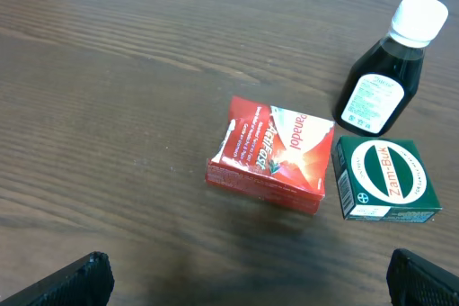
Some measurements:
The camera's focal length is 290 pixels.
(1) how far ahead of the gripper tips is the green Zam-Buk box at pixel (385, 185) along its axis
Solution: Something like 11.1 cm.
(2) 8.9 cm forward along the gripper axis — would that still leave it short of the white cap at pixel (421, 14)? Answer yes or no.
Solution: Yes.
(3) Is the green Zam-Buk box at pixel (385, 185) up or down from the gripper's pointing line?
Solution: It's down.
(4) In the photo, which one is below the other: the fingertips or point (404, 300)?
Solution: In the photo, point (404, 300) is below the fingertips.
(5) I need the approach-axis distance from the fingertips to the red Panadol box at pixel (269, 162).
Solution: Around 11.5 cm to go.
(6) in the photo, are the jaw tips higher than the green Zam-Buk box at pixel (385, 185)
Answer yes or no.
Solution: No.
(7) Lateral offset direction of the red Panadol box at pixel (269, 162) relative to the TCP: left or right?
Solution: From what I can see, right.
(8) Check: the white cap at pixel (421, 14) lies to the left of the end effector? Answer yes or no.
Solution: No.
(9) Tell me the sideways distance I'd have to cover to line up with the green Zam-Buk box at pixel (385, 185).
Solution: 10.4 cm to the right, more or less.
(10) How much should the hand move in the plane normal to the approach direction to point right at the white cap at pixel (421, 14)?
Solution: It's 11.6 cm to the right and 7.6 cm up in the gripper's frame.
